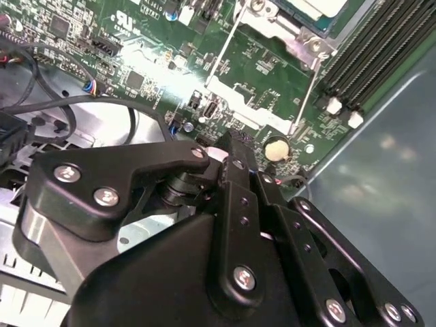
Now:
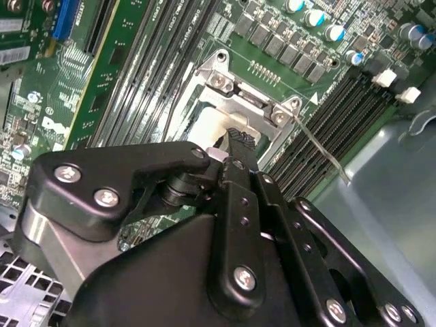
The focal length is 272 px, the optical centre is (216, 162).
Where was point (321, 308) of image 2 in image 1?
on the gripper
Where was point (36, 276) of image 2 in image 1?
hidden
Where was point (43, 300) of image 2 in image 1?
hidden
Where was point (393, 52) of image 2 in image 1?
out of view
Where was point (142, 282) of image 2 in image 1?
on the gripper
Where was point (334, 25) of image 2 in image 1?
out of view
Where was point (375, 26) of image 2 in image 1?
out of view
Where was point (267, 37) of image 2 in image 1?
out of view
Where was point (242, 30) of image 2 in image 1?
out of view
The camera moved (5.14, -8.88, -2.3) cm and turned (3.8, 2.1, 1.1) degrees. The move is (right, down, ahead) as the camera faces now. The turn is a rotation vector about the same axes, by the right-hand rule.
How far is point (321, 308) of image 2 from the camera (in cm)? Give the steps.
In image 1: it moves with the camera, so can't triangulate
Depth by eye: about 6.4 cm
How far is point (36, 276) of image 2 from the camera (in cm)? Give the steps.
In image 1: hidden, so can't triangulate
Depth by eye: about 25.0 cm
